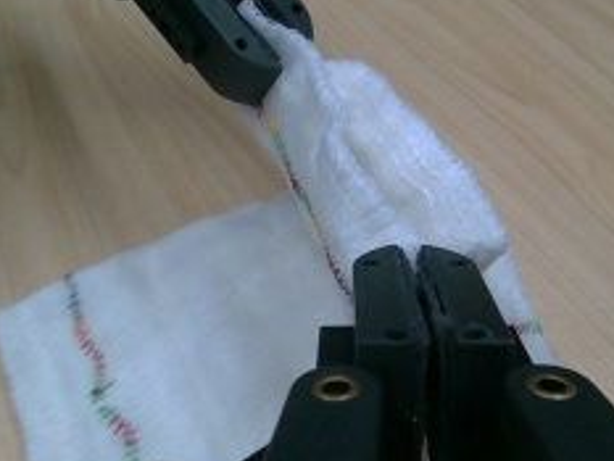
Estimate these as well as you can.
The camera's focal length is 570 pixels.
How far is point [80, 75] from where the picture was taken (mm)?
302 millimeters.
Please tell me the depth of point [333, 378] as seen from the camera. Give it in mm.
67 millimeters.
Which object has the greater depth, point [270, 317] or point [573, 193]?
Point [573, 193].
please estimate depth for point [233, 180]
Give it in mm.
253 millimeters.
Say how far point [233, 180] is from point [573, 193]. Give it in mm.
149 millimeters.
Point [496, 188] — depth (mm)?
247 millimeters.
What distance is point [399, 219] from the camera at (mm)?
98 millimeters.
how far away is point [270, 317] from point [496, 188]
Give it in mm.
116 millimeters.
